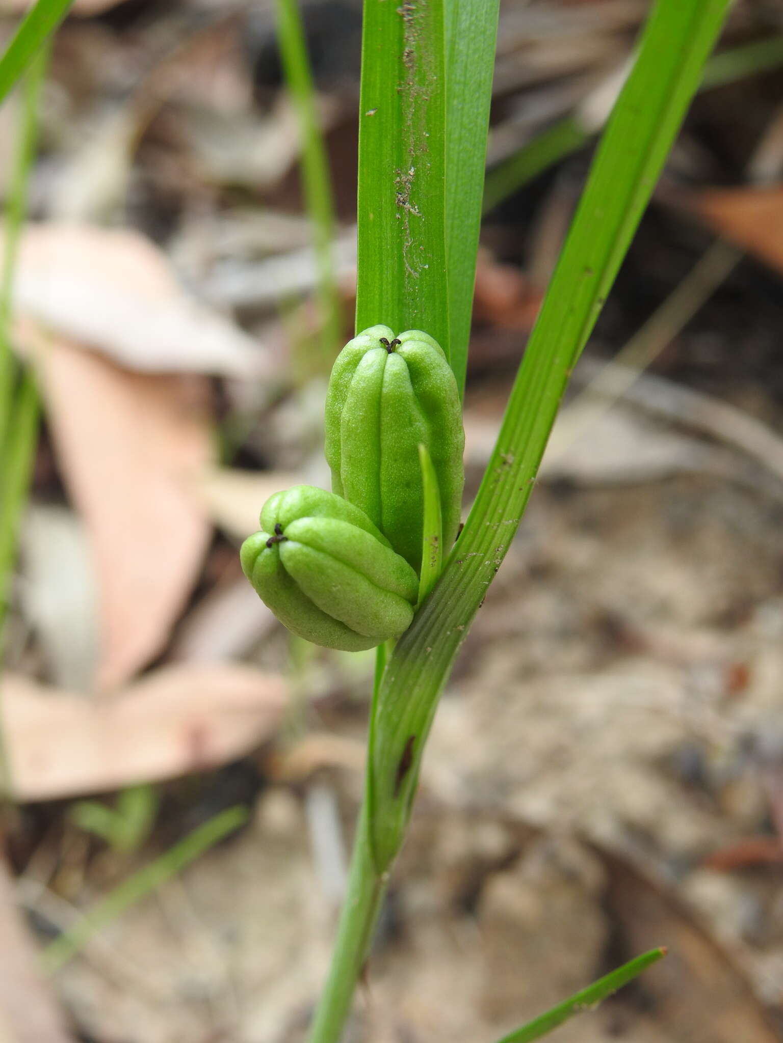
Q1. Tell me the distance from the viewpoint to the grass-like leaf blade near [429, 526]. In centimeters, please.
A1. The camera is separated from the grass-like leaf blade near [429, 526] by 7.7cm.

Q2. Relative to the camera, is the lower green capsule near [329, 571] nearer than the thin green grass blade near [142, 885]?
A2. Yes

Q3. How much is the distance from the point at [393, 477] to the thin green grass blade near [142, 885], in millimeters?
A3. The thin green grass blade near [142, 885] lies at a distance from the point at [393, 477] of about 84mm.

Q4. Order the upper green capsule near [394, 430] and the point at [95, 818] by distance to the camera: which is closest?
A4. Measured from the camera, the closer of the upper green capsule near [394, 430] and the point at [95, 818] is the upper green capsule near [394, 430].

